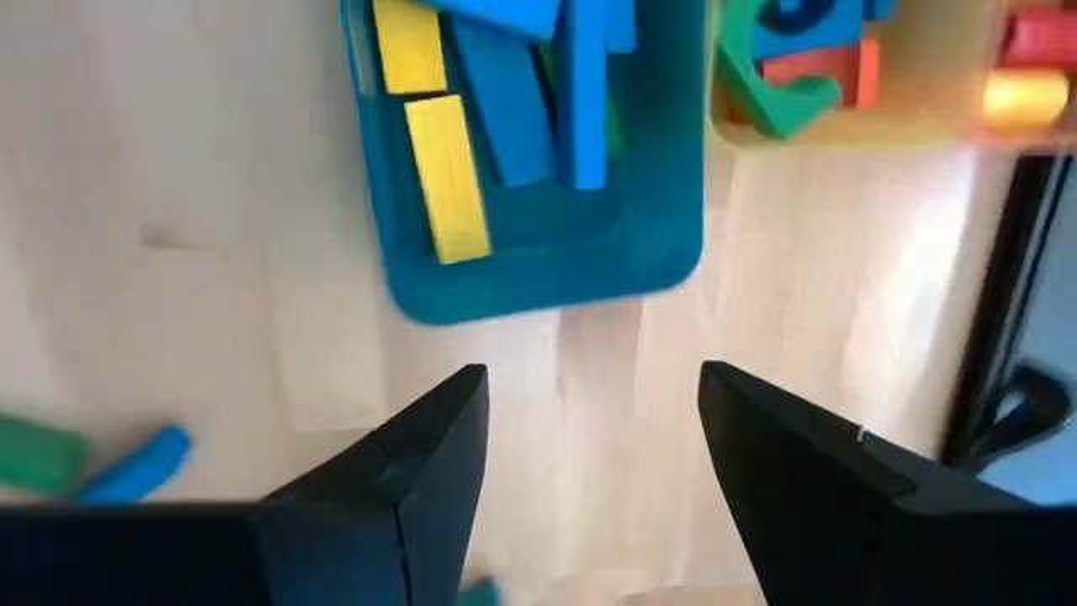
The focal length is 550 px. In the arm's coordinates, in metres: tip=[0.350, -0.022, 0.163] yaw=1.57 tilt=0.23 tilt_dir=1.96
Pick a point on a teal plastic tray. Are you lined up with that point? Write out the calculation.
Teal plastic tray: pixel (589, 244)
Going straight down, the gripper lands at: (491, 256)
Offset right in the picture ≈ 0.048 m
Offset up in the picture ≈ 0.003 m
Picture right, in the arm's axes = (cos(yaw), sin(yaw)) = (cos(1.57), sin(1.57)) = (0.001, 1.000)
Picture up, in the arm's axes = (-sin(yaw), cos(yaw)) = (-1.000, 0.001)
Move = offset right · picture right + offset up · picture up = 0.048 · (0.001, 1.000) + 0.003 · (-1.000, 0.001) = (-0.003, 0.048) m
Goal = tip + move = (0.350, -0.022) + (-0.003, 0.048) = (0.347, 0.026) m
Distance to move = √((-0.003)² + 0.048²) = 0.048 m
Lined up (within 0.02 m)? 0.048 ≥ 0.02, so no
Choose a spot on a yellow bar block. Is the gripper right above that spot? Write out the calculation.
Yellow bar block: pixel (440, 140)
Going straight down, the gripper lands at: (491, 256)
Offset right in the picture ≈ -0.021 m
Offset up in the picture ≈ 0.051 m
Picture right, in the arm's axes = (cos(yaw), sin(yaw)) = (cos(1.57), sin(1.57)) = (0.001, 1.000)
Picture up, in the arm's axes = (-sin(yaw), cos(yaw)) = (-1.000, 0.001)
Move = offset right · picture right + offset up · picture up = -0.021 · (0.001, 1.000) + 0.051 · (-1.000, 0.001) = (-0.051, -0.021) m
Goal = tip + move = (0.350, -0.022) + (-0.051, -0.021) = (0.299, -0.043) m
Distance to move = √((-0.051)² + (-0.021)²) = 0.055 m
Lined up (within 0.02 m)? 0.055 ≥ 0.02, so no
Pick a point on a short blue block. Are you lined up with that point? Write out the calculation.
Short blue block: pixel (495, 53)
Going straight down, the gripper lands at: (491, 256)
Offset right in the picture ≈ 0.003 m
Offset up in the picture ≈ 0.086 m
Picture right, in the arm's axes = (cos(yaw), sin(yaw)) = (cos(1.57), sin(1.57)) = (0.001, 1.000)
Picture up, in the arm's axes = (-sin(yaw), cos(yaw)) = (-1.000, 0.001)
Move = offset right · picture right + offset up · picture up = 0.003 · (0.001, 1.000) + 0.086 · (-1.000, 0.001) = (-0.086, 0.003) m
Goal = tip + move = (0.350, -0.022) + (-0.086, 0.003) = (0.264, -0.019) m
Distance to move = √((-0.086)² + 0.003²) = 0.086 m
Lined up (within 0.02 m)? 0.086 ≥ 0.02, so no
